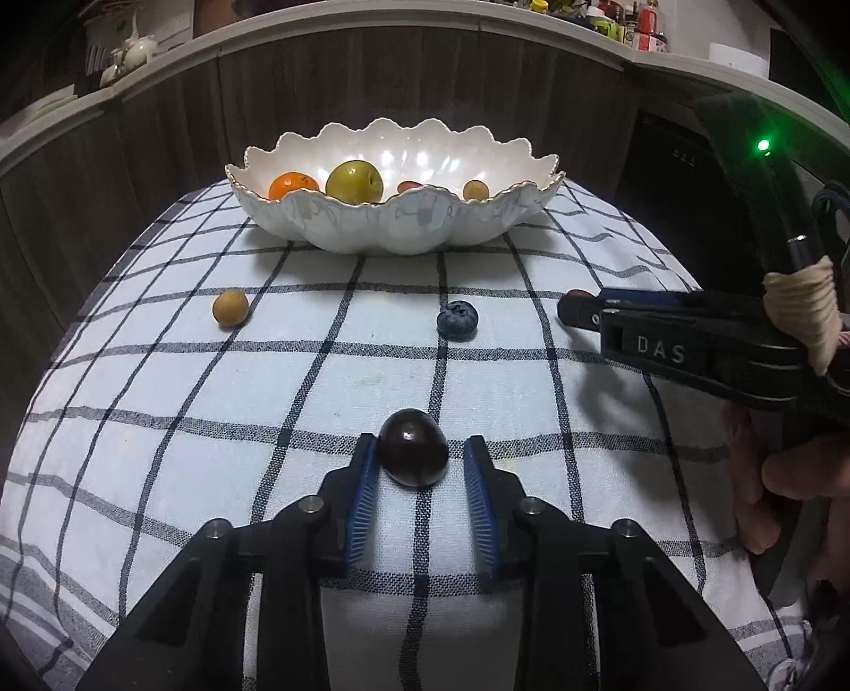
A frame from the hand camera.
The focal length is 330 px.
**Switching this landscape shot to portrait by rotating it 90 degrees to the left, is the tan longan below or above the blueberry?
(A) above (B) below**
B

**If you faced the camera, which of your ears, right or left, would be nearer to the tan longan?
(A) left (B) right**
B

**If the checked cloth at x=159, y=425 were pushed a little toward the left edge of the frame, would it get farther from the centre?
(A) yes (B) no**
A

**If something moved straight from the lens to each object at the same pace, which trip, to the blueberry or the dark grape at x=413, y=454, would be slower?
(A) the dark grape (B) the blueberry**
B

**Would the dark grape at x=413, y=454 lead if the dark grape at x=413, y=454 and the tan longan got reeled in toward the camera together?
(A) no (B) yes**
B

**Once the picture is rotated 180 degrees, which would have the larger top-origin y pixel value, the blueberry or the dark grape at x=413, y=454?
(A) the dark grape (B) the blueberry**
B

